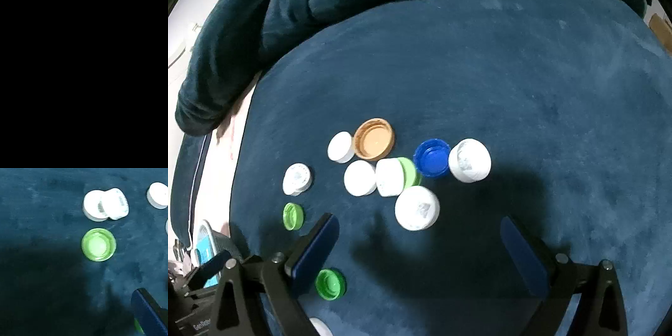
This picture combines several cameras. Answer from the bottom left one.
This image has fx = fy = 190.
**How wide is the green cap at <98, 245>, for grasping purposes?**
~0.032 metres.

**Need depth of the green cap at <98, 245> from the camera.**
~0.160 metres.

